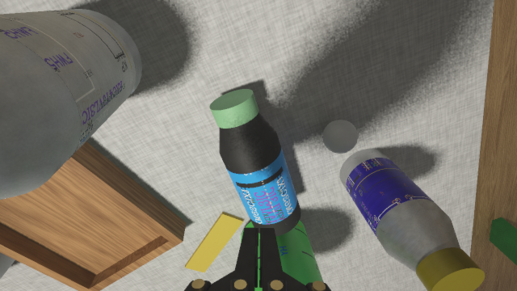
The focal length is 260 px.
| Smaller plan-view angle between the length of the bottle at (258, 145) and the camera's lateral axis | 73 degrees |
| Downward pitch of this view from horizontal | 60 degrees |
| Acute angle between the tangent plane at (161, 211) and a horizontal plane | 90 degrees |
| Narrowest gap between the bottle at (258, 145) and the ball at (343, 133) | 34mm |
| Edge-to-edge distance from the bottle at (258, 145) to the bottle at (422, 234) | 44mm |
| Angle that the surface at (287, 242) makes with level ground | 90 degrees |
